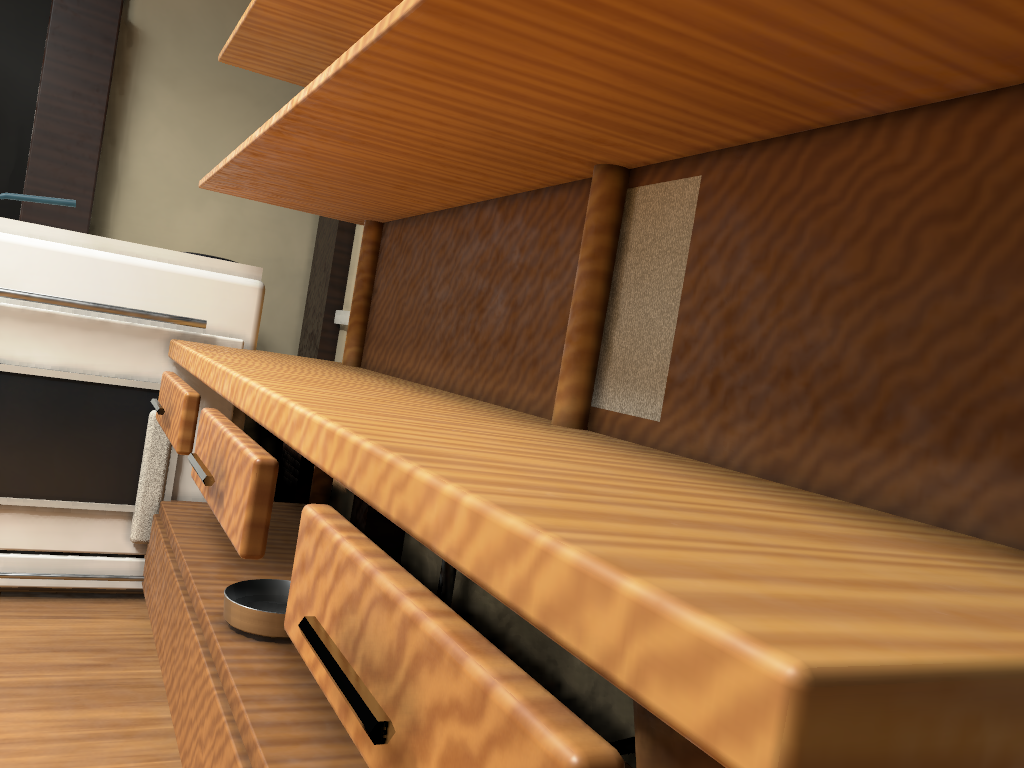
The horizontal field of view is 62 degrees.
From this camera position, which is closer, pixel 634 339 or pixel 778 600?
pixel 778 600

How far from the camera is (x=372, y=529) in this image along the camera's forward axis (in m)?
2.741

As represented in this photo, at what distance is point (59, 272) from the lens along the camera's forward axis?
2.486 meters

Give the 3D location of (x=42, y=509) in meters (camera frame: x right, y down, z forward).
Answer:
(-1.380, 0.369, 2.497)

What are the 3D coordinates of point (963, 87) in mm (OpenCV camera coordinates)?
(497, -326, 934)

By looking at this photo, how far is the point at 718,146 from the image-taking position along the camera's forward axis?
1307 mm

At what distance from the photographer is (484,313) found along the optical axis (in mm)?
2009

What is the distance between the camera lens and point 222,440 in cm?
136.6

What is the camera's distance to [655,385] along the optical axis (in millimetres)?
1393

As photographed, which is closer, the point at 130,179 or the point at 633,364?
the point at 633,364

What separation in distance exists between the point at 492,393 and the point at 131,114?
104.26 inches

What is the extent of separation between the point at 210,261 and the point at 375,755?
91.84 inches

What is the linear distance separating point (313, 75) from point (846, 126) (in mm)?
1968

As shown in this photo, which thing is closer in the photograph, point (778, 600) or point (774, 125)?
point (778, 600)

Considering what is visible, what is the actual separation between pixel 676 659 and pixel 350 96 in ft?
3.875

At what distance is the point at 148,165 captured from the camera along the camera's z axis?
3.714 m

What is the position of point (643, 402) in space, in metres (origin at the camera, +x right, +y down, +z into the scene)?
(0.219, 0.031, 1.416)

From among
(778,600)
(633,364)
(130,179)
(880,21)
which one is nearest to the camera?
(778,600)

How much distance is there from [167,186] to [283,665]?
285.7 centimetres

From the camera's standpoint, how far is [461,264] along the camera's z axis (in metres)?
2.170

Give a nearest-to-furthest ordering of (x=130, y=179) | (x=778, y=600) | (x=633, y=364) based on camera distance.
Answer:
(x=778, y=600) < (x=633, y=364) < (x=130, y=179)

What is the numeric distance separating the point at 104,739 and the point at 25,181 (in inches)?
97.03

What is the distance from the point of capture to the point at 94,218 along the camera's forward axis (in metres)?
3.640
